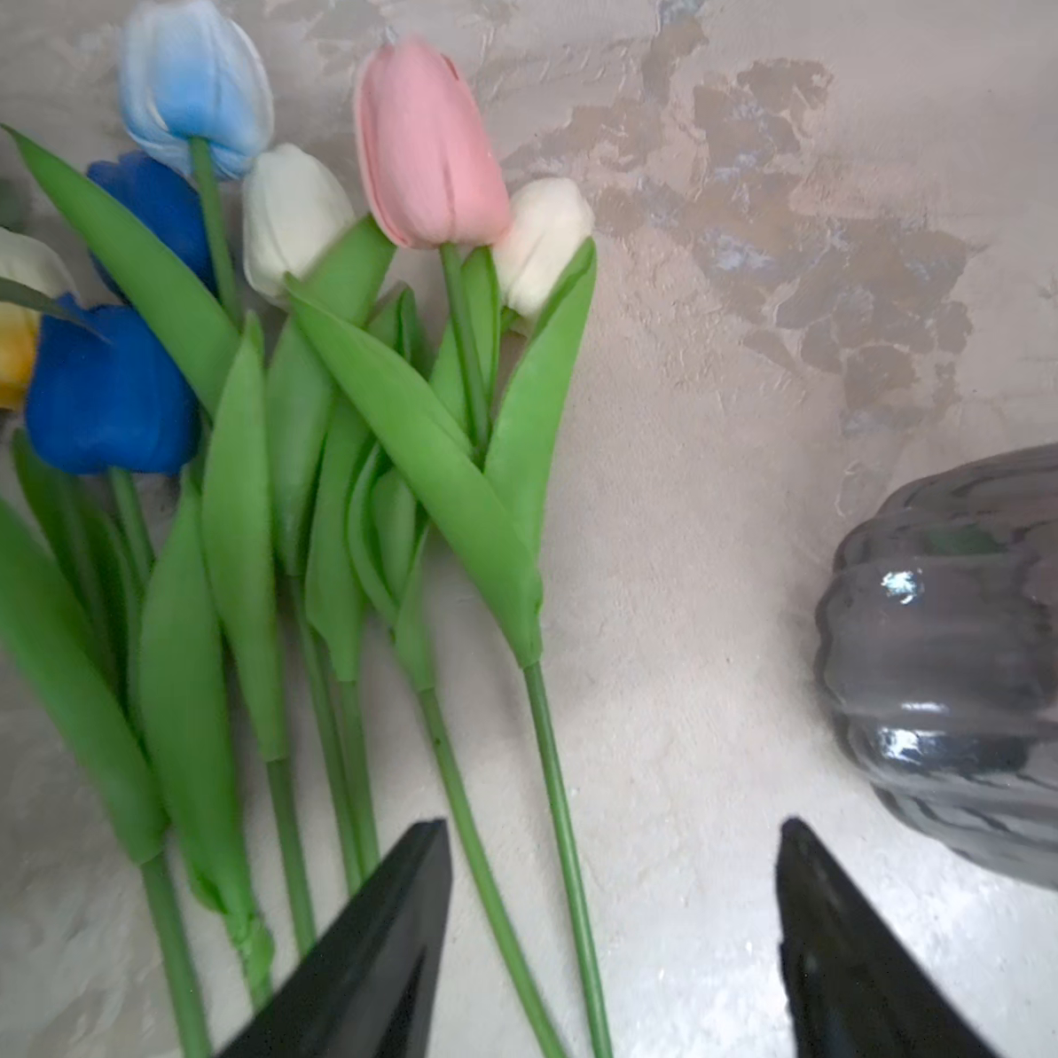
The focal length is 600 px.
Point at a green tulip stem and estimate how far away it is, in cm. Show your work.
Position in the image: (206, 183)
Opposite edges: (198, 138), (231, 320)
Size in pixels = √((231 - 198)² + (320 - 138)²) = 185 px
Physical size ≈ 5.0 cm
Distance from the camera = focal length × physical size / size in pixels = 600 × 5.0 / 185 = 16.2 cm
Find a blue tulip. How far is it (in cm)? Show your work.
Position in the image: (111, 404)
Opposite edges: (103, 469), (131, 308)
Size in pixels = √((131 - 103)² + (469 - 308)²) = 163 px
Physical size ≈ 4.0 cm
Distance from the camera = focal length × physical size / size in pixels = 600 × 4.0 / 163 = 14.7 cm
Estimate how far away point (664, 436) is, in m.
0.20
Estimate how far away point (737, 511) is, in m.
0.20
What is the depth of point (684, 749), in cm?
18.0
